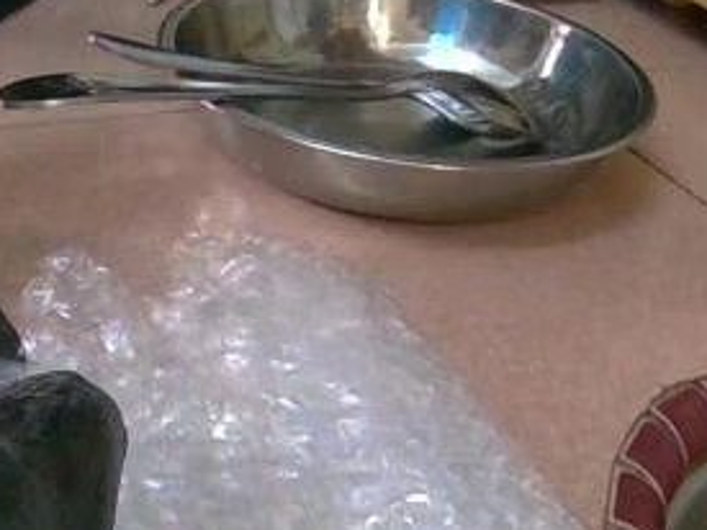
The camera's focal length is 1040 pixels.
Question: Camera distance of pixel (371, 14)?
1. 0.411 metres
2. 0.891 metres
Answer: 1

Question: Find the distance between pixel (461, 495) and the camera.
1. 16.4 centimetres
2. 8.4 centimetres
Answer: 1

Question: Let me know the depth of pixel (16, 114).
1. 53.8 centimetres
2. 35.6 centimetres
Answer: 2

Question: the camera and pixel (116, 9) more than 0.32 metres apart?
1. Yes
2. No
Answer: 1

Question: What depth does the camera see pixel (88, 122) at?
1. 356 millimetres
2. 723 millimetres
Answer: 1

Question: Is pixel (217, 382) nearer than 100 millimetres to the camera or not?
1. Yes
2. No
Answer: 2

